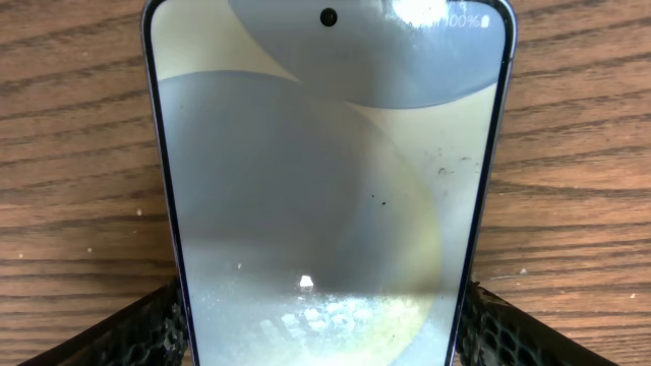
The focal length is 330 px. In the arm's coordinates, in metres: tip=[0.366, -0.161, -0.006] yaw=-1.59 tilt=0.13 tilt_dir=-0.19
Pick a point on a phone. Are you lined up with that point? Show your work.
Phone: pixel (329, 98)
Spot straight below the gripper: (323, 300)
Error right in the picture ≈ 0.000 m
Error up in the picture ≈ 0.057 m
Picture right, in the arm's axes = (cos(yaw), sin(yaw)) = (cos(-1.59), sin(-1.59)) = (-0.019, -1.000)
Picture up, in the arm's axes = (-sin(yaw), cos(yaw)) = (1.000, -0.019)
Move = error right × picture right + error up × picture up = 0.000 × (-0.019, -1.000) + 0.057 × (1.000, -0.019) = (0.057, -0.001) m
New position = tip + move = (0.366, -0.161) + (0.057, -0.001) = (0.423, -0.162) m
Distance to move = √(0.057² + (-0.001)²) = 0.057 m
Lined up (within 0.02 m)? 0.057 ≥ 0.02, so no
